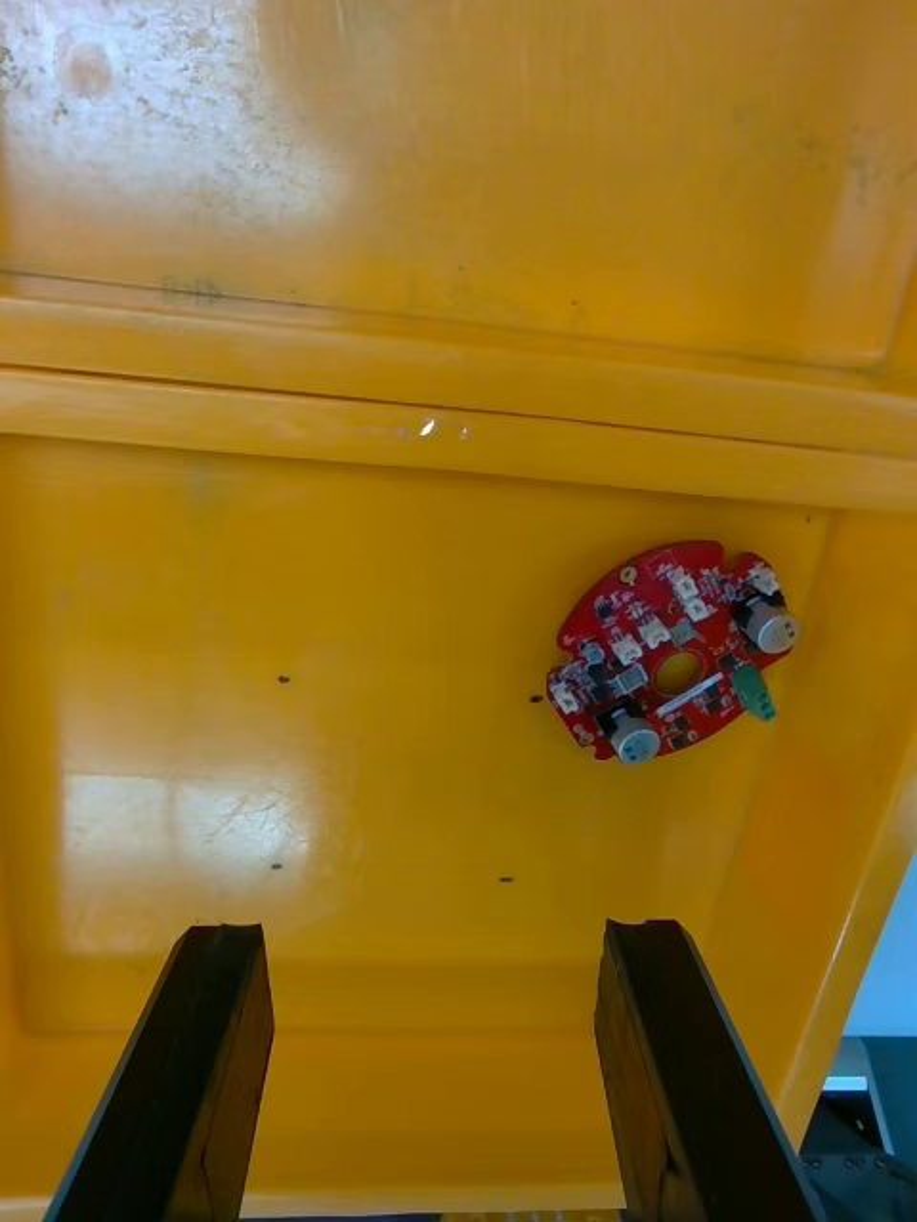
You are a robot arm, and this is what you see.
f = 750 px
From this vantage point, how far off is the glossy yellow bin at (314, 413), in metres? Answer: It's about 0.181 metres away.
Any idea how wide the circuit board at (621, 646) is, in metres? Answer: That'd be about 0.087 metres.
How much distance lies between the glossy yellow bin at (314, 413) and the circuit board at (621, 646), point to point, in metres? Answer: Around 0.141 metres.
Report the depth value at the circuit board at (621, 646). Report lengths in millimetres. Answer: Estimated at 265 millimetres.
